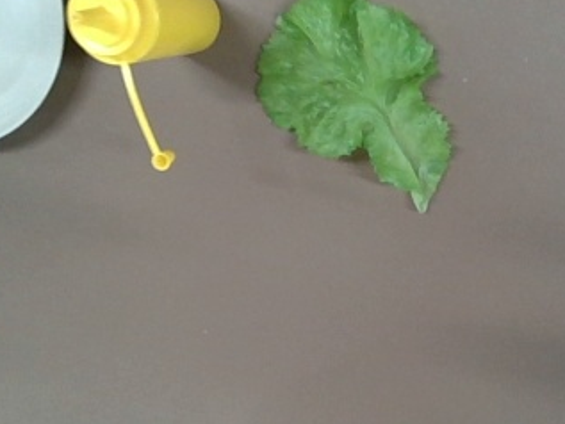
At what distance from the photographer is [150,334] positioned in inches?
22.72

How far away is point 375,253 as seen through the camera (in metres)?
0.524

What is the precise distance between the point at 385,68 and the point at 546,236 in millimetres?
171

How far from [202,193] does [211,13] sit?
0.135 m

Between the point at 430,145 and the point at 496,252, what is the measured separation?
9.8cm

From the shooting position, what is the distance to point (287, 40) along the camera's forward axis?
0.485 m

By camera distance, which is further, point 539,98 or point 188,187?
point 188,187

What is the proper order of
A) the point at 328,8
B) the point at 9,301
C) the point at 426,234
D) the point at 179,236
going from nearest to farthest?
the point at 328,8
the point at 426,234
the point at 179,236
the point at 9,301

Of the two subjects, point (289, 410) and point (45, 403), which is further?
point (45, 403)

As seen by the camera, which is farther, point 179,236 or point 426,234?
point 179,236

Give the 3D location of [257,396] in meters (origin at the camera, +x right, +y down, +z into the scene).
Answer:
(-0.021, 0.155, 0.576)

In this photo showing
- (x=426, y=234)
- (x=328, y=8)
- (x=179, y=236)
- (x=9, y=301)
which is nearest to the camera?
(x=328, y=8)

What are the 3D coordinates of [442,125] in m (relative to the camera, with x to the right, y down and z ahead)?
(0.113, -0.060, 0.481)

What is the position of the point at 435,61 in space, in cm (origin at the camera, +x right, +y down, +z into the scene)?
(10.6, -10.4, 47.5)

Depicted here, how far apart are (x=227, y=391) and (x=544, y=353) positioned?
0.261 m

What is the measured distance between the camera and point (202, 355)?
575 mm

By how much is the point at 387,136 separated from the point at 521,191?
10.7cm

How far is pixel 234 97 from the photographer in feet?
1.676

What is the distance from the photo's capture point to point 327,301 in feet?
1.778

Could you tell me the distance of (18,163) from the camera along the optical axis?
21.84 inches

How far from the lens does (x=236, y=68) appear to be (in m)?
0.505

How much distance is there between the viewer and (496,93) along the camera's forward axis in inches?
18.79
